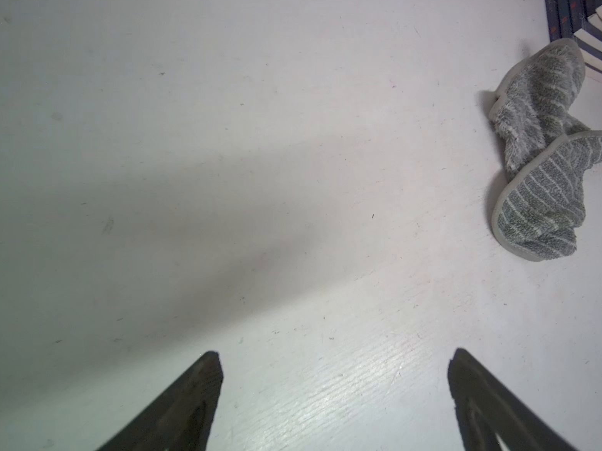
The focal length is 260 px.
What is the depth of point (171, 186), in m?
0.15
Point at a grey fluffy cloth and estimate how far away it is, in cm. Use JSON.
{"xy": [553, 148], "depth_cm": 25.8}
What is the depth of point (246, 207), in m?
0.17
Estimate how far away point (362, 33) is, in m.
0.22
